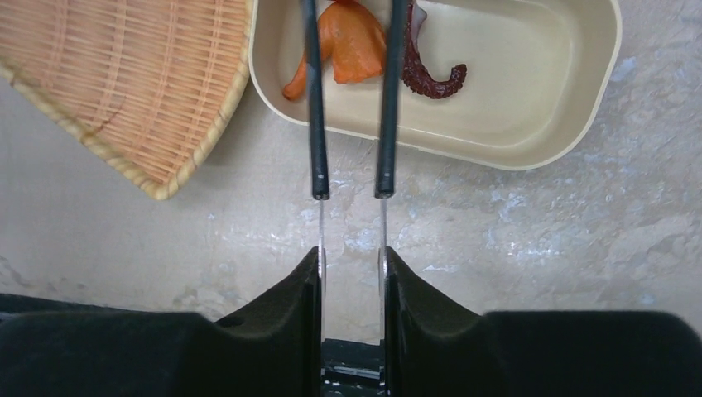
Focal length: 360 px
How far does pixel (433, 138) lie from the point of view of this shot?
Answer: 23.3 centimeters.
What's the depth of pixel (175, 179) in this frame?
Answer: 23.8 centimeters.
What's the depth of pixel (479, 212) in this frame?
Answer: 24.5 centimeters.
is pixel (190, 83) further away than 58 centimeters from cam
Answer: No.
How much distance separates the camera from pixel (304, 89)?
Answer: 23.5 centimeters.
